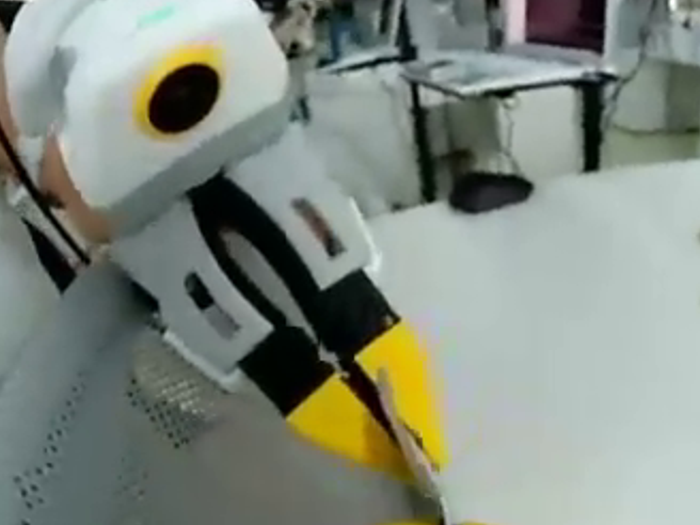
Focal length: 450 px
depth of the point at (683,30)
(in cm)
Around 215.7 cm.
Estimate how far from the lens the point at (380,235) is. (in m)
Estimated at 0.475 m.
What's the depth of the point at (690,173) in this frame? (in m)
Roughly 0.484 m from the viewpoint.
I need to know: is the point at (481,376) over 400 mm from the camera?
No.
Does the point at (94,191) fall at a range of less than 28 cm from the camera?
Yes.
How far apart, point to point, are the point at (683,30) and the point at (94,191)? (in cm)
It's about 342.5 cm.
